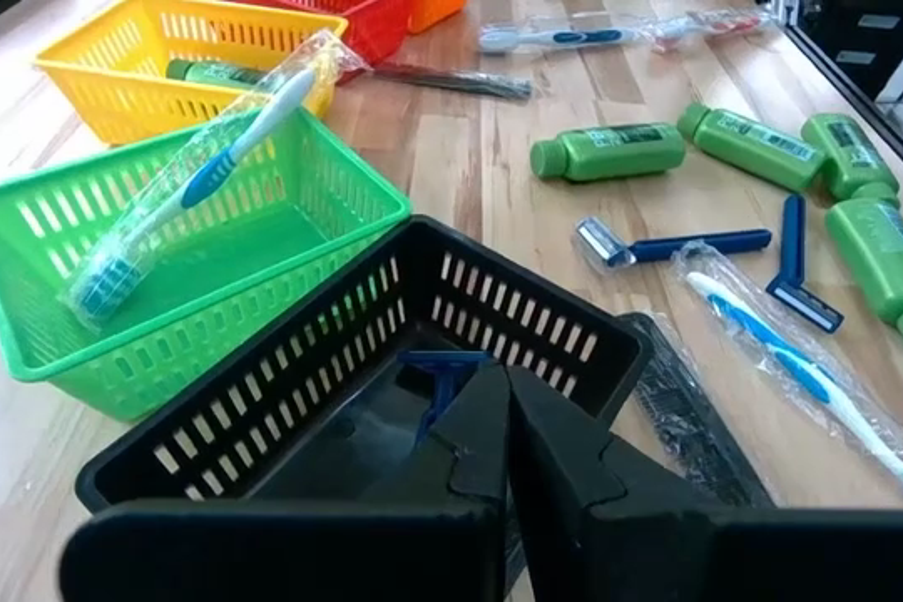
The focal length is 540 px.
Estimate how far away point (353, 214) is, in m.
0.269
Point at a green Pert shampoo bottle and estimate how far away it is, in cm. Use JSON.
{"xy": [619, 151], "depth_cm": 34.2}
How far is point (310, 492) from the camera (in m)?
0.207
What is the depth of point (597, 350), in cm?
21.0
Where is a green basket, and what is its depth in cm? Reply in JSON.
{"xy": [303, 208], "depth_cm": 30.9}
